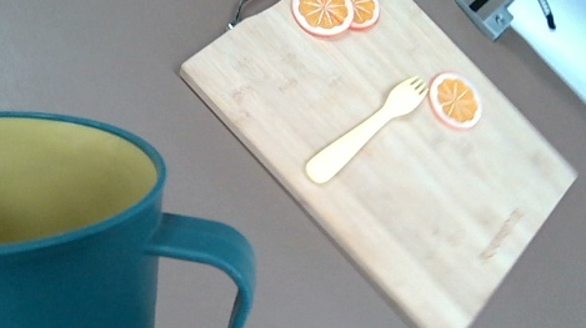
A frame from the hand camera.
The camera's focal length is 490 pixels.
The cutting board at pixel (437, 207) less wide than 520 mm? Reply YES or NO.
YES
